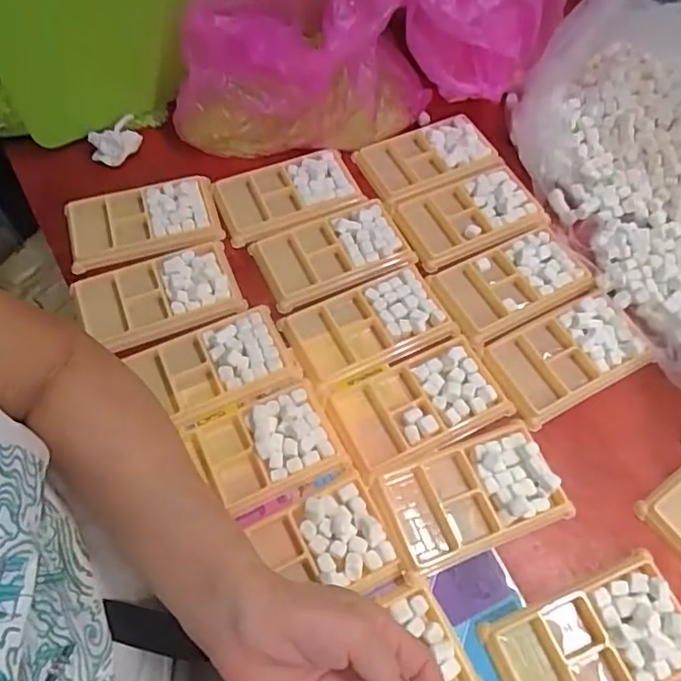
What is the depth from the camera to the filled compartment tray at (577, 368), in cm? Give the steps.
Opposite edges: (504, 392), (628, 320)
Actual span parallel to the image plane ~ 12.3 cm
Span in the image = sqrt((628 - 504)**2 + (392 - 320)**2) = 143 px
Focal length ~ 580 px
Depth = focal length * actual span / span in the image = 580 * 12.3 / 143 = 49.9 cm
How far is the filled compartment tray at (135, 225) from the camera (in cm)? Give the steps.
Opposite edges: (69, 240), (214, 204)
Actual span parallel to the image plane ~ 14.2 cm
Span in the image = sqrt((214 - 69)**2 + (240 - 204)**2) = 149 px
Depth = focal length * actual span / span in the image = 580 * 14.2 / 149 = 55.3 cm
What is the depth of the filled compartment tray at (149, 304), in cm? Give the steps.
Opposite edges: (81, 322), (233, 273)
Actual span parallel to the image plane ~ 14.0 cm
Span in the image = sqrt((233 - 81)**2 + (322 - 273)**2) = 160 px
Depth = focal length * actual span / span in the image = 580 * 14.0 / 160 = 50.8 cm
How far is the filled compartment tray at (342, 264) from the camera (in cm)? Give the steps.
Opposite edges: (264, 280), (396, 227)
Actual span parallel to the image plane ~ 13.2 cm
Span in the image = sqrt((396 - 264)**2 + (280 - 227)**2) = 142 px
Depth = focal length * actual span / span in the image = 580 * 13.2 / 142 = 53.9 cm
